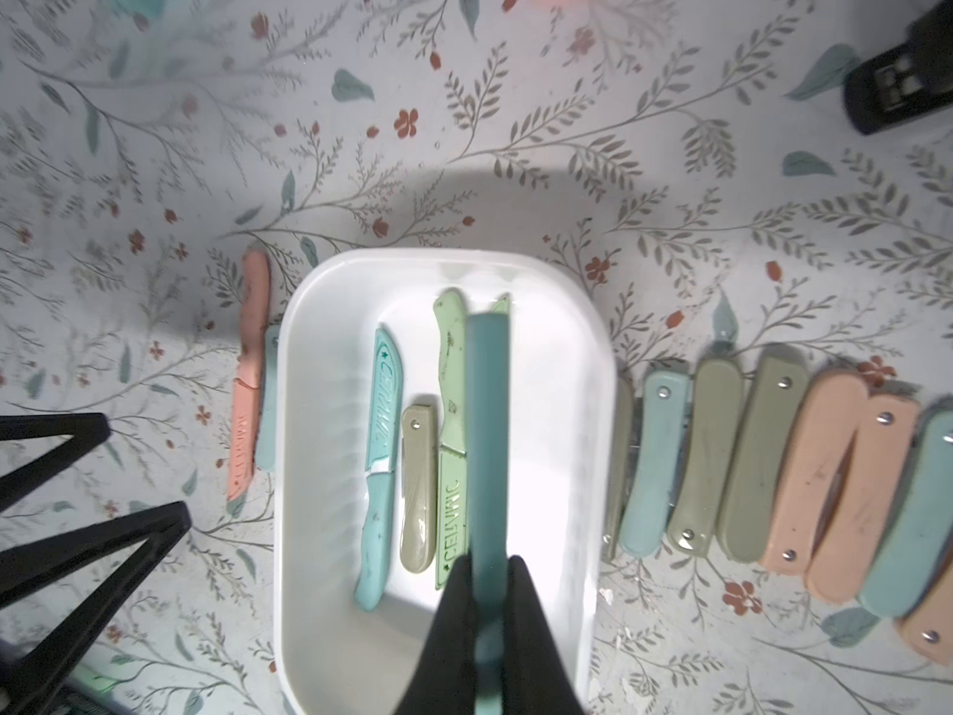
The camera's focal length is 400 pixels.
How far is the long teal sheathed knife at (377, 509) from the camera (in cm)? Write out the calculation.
True size ≈ 16.6 cm
Edge pixels: (369, 610), (391, 339)
Apparent size = √((391 - 369)² + (610 - 339)²) = 272 px
Depth = focal length · true size / apparent size = 400 · 16.6 / 272 = 24.4 cm
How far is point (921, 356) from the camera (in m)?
0.187
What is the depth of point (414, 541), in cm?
25.8
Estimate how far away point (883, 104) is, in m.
0.180
